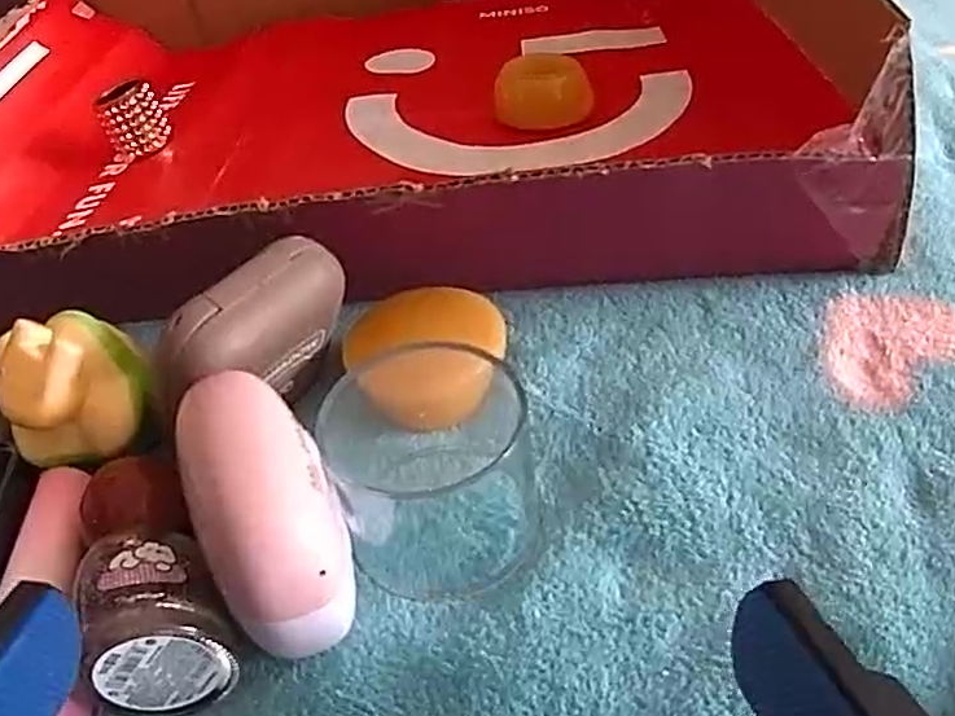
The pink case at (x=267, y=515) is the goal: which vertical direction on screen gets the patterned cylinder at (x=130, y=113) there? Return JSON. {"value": "down"}
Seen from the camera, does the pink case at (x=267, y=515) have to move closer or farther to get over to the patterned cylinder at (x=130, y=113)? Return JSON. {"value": "farther"}
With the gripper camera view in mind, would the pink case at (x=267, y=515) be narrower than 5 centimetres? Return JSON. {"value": true}
